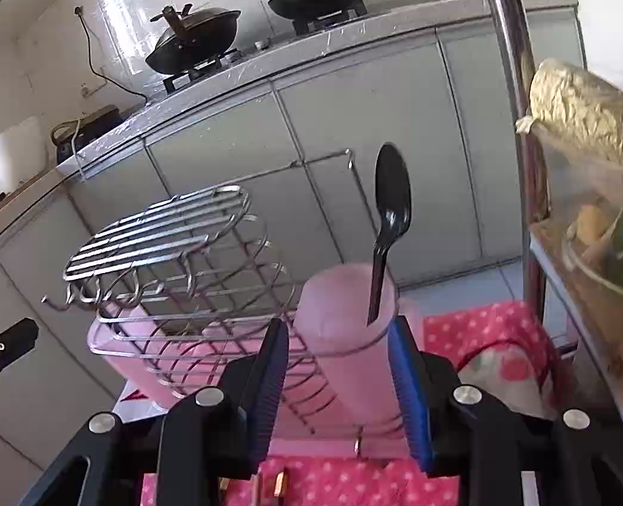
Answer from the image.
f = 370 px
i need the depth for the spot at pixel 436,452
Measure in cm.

~6.4 centimetres.

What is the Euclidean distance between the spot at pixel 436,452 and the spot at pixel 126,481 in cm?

~6.6 centimetres.

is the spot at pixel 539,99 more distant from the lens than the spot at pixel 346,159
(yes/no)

No.

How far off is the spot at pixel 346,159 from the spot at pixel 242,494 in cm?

~75.2 centimetres.

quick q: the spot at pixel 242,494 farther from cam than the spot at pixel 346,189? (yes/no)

No.

